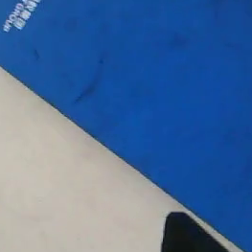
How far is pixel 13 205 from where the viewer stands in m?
0.248

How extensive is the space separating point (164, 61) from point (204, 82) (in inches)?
0.81

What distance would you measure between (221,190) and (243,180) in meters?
0.010

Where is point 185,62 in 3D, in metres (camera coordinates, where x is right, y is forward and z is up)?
(0.027, 0.222, 0.029)

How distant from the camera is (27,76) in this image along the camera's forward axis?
0.237 metres

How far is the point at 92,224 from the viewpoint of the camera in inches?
9.45

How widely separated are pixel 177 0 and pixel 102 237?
0.120 m

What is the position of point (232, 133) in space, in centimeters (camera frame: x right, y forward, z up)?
(4.7, 21.9, -0.3)

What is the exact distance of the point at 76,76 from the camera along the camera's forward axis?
0.232 meters

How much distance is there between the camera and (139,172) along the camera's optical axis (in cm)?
23.6

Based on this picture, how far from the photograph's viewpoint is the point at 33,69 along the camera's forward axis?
23.7cm

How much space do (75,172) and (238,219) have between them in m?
0.081

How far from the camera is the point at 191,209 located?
223 mm

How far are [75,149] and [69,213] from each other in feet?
0.108

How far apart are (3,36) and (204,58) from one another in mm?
102

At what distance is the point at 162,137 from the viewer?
0.224m

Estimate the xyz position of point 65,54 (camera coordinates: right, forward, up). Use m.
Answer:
(-0.030, 0.233, 0.036)

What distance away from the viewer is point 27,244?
24.6 cm
